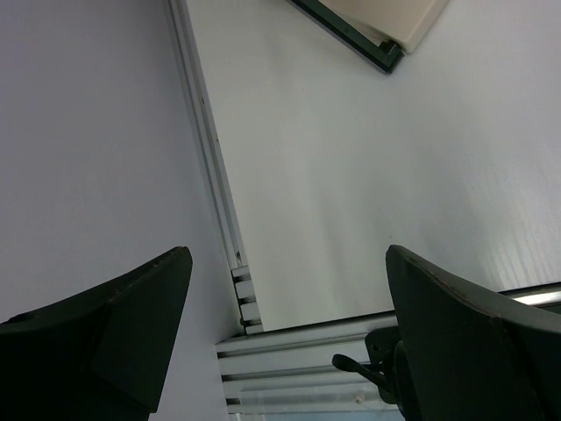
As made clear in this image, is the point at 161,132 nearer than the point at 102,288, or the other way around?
the point at 102,288

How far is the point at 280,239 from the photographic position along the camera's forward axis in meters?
0.412

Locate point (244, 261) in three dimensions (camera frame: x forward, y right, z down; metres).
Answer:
(0.458, -0.055, 0.068)

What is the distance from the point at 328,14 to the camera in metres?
0.305

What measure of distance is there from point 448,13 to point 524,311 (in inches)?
13.32

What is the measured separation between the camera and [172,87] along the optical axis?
20.78 inches

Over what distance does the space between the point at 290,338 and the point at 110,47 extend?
44.0 centimetres

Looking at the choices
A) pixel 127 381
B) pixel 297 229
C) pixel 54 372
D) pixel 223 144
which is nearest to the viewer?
pixel 54 372

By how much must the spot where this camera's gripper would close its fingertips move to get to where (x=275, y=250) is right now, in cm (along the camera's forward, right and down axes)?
(26.6, -1.2, 2.8)

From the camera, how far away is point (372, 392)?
0.347 metres

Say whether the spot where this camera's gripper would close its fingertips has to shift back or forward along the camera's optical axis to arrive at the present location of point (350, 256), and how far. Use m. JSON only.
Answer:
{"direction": "forward", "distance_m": 0.218}

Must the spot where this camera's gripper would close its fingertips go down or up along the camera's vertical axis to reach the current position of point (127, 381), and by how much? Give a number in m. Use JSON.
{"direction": "down", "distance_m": 0.028}

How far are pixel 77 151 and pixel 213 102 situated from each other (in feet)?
0.596

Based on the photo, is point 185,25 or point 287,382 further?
point 185,25

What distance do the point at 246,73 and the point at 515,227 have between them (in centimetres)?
34.8

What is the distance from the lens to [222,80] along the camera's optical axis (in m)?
0.462

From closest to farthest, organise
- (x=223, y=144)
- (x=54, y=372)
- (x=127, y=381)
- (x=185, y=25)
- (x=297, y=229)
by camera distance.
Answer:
(x=54, y=372)
(x=127, y=381)
(x=297, y=229)
(x=223, y=144)
(x=185, y=25)

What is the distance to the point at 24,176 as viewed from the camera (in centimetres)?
32.0

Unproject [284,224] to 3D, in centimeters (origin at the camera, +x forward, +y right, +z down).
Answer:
(40.9, -0.1, 1.7)

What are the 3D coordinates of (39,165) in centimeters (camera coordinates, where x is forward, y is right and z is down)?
(33.5, -24.3, -4.5)

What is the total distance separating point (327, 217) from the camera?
1.251ft

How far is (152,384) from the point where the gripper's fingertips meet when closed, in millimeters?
70

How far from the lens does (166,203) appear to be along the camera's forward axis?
1.506ft

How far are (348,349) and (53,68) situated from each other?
0.447 m

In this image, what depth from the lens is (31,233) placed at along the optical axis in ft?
1.022

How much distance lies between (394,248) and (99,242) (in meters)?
0.332

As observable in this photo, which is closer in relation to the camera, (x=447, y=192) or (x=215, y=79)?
(x=447, y=192)
